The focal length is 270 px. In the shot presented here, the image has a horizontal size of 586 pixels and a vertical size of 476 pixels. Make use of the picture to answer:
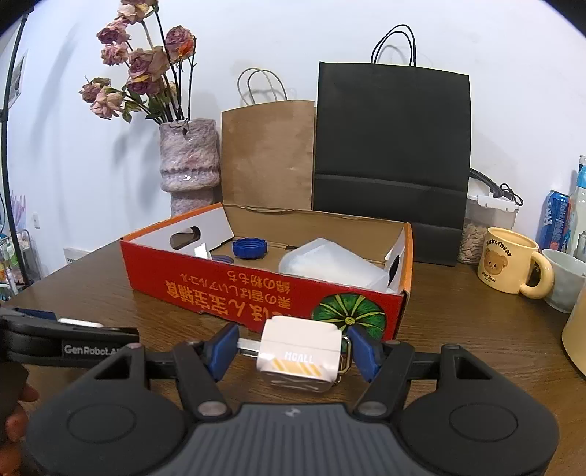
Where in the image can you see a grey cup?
(564, 280)

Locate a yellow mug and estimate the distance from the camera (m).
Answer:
(511, 260), 0.300 m

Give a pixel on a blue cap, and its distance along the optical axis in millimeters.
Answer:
[250, 249], 410 millimeters

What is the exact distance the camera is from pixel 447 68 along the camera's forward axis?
1.210 ft

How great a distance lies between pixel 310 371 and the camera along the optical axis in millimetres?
120

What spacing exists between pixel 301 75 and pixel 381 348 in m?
0.560

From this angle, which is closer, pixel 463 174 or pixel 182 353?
pixel 182 353

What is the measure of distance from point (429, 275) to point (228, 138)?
467mm

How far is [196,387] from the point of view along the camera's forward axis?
6.4 centimetres

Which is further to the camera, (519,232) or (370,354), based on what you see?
(519,232)

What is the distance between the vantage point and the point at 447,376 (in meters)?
0.067

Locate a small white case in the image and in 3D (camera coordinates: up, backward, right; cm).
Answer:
(299,353), at (-4.2, -12.4, 0.3)

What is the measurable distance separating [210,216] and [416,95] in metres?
0.403

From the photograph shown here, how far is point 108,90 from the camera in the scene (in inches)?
14.69

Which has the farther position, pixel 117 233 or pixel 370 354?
pixel 117 233

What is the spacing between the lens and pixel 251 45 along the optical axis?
458 millimetres

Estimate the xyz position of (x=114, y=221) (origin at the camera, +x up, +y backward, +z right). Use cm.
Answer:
(15.1, -77.9, -61.5)

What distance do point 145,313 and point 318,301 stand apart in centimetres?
20.3

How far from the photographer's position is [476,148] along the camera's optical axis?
1.374ft

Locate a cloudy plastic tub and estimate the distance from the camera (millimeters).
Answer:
(330, 266), 237 millimeters

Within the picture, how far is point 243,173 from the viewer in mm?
519

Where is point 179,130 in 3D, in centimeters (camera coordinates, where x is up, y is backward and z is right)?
(26.5, -45.5, -22.5)
